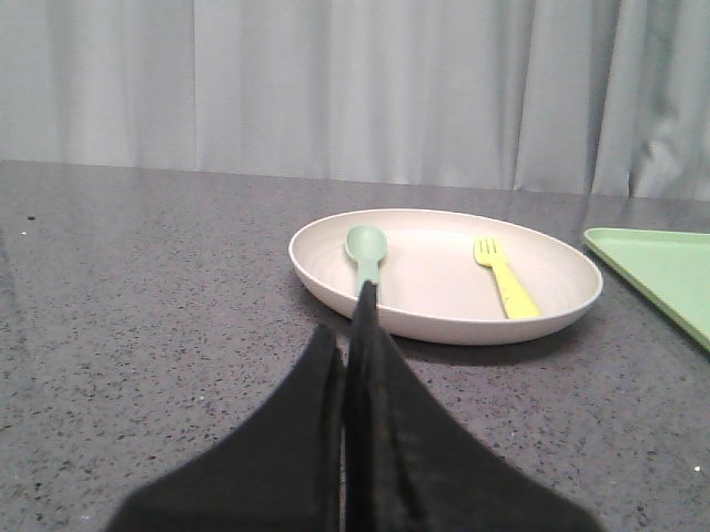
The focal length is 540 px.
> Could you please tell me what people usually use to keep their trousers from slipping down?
A belt.
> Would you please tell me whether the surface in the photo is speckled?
Yes, the surface is speckled.
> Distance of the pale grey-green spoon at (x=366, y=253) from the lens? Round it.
44 cm
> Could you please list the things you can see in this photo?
A pale round dish holding a green spoon and a yellow fork sits on a speckled dark surface, with a flat green item to the right, a pale curtain-like backdrop behind and a dark gripper in front.
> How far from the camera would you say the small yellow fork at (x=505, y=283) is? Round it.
41 cm
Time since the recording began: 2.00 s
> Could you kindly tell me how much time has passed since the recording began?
2.00 s
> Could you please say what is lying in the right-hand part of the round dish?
A yellow fork.
